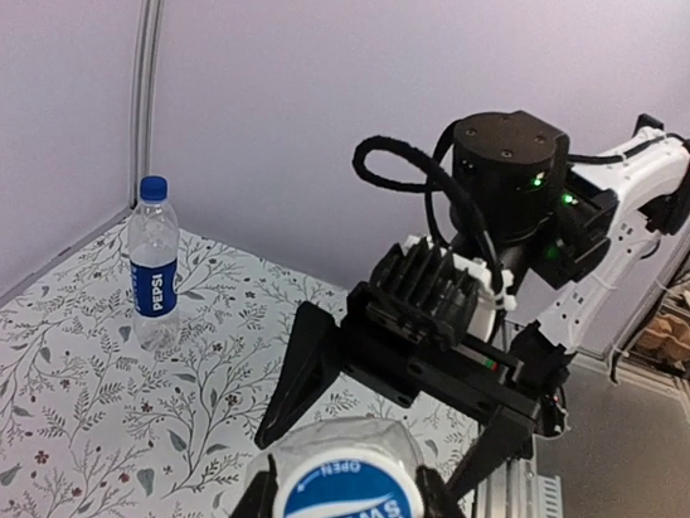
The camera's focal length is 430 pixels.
<question>Which lies at a shorter distance from the camera: point (x=384, y=91) or point (x=639, y=153)?
1. point (x=384, y=91) 2. point (x=639, y=153)</question>
<answer>2.</answer>
<question>Which lies at a shorter distance from the camera: point (x=23, y=511) or point (x=37, y=351)?
1. point (x=23, y=511) 2. point (x=37, y=351)</question>
<answer>1.</answer>
<question>Which lies at a shorter distance from the camera: point (x=520, y=132) or the dark blue label seen at (x=152, y=270)?
1. the dark blue label seen at (x=152, y=270) 2. point (x=520, y=132)</question>
<answer>2.</answer>
<question>Give me the range from the camera to point (x=664, y=32).
1. 0.459 m 2. 0.792 m</question>
<answer>1.</answer>
<question>Determine the distance from the dark blue label seen at (x=152, y=270) to point (x=23, y=511).
1. 0.064 m 2. 0.307 m 3. 0.140 m 4. 0.671 m</question>
<answer>2.</answer>
<question>Q: distance between point (x=258, y=372) and point (x=664, y=32)?
1. 1.560 m 2. 0.775 m</question>
<answer>2.</answer>
